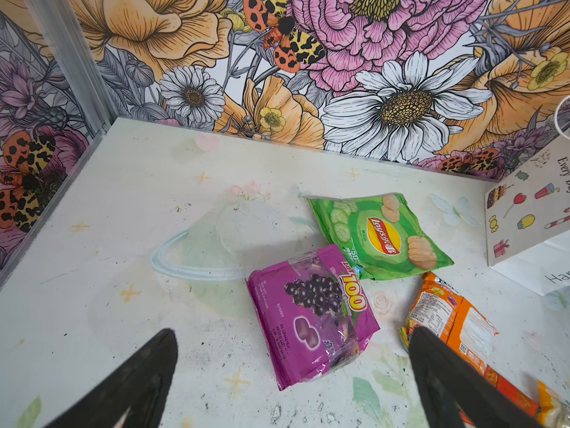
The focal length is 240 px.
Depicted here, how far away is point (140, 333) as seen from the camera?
326mm

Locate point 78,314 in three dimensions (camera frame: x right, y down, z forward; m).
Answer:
(-0.265, 0.121, 0.327)

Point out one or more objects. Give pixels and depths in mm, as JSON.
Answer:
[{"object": "grape packet", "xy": [309, 314], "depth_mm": 308}, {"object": "orange-white packet", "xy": [450, 326], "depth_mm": 359}]

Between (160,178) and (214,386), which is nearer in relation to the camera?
(214,386)

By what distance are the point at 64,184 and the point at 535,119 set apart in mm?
982

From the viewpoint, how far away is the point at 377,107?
50.3 cm

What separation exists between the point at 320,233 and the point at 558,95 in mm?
562

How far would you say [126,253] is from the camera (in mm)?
376

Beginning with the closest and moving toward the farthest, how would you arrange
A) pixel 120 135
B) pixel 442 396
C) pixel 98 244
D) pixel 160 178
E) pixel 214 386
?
pixel 442 396
pixel 214 386
pixel 98 244
pixel 160 178
pixel 120 135

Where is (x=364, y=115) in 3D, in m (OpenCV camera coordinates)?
(0.178, -0.205, 0.517)

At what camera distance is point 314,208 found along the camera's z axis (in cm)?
44.8

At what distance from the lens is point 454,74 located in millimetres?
439

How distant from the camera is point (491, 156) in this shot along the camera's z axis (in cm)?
59.4

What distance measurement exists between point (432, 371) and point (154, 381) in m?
0.096

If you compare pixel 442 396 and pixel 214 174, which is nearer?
pixel 442 396

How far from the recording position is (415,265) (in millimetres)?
421

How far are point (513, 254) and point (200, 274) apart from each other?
1.825 ft

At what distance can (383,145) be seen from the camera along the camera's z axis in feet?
1.906
